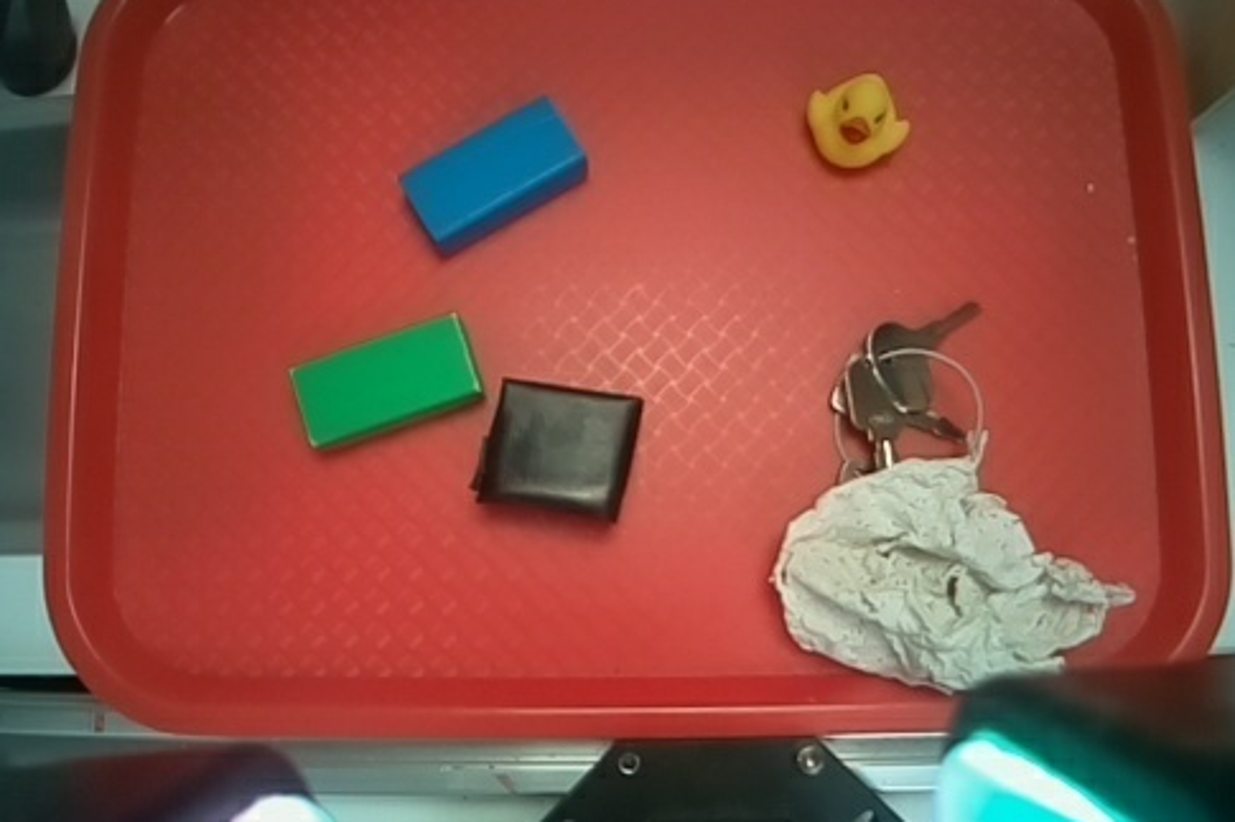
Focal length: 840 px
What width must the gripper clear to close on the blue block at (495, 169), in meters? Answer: Something like 0.032 meters.
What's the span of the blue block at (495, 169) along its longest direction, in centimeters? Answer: I'd say 6.1 centimeters.
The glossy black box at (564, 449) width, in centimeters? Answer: About 4.7 centimeters, judging by the image.
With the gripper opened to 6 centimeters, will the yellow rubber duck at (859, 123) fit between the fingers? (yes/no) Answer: yes
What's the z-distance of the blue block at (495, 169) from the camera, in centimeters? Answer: Approximately 28.8 centimeters.
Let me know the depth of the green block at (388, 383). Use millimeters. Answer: The depth is 281 millimeters.
